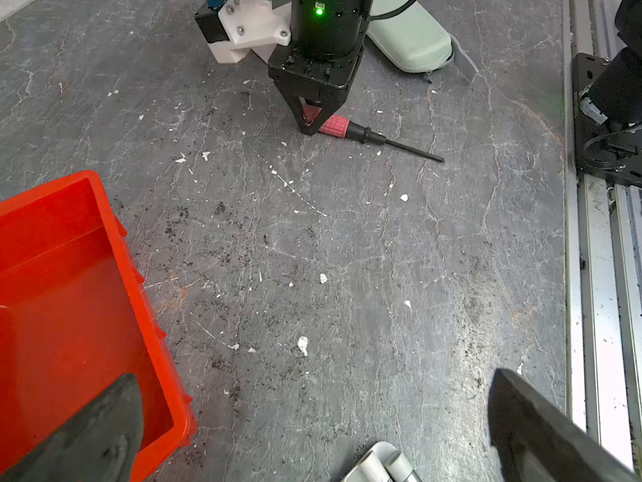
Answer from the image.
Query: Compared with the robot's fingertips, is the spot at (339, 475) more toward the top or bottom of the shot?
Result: Bottom.
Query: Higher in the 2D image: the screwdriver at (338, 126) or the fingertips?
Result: The screwdriver at (338, 126).
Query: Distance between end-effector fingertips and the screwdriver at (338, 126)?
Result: 300 mm.
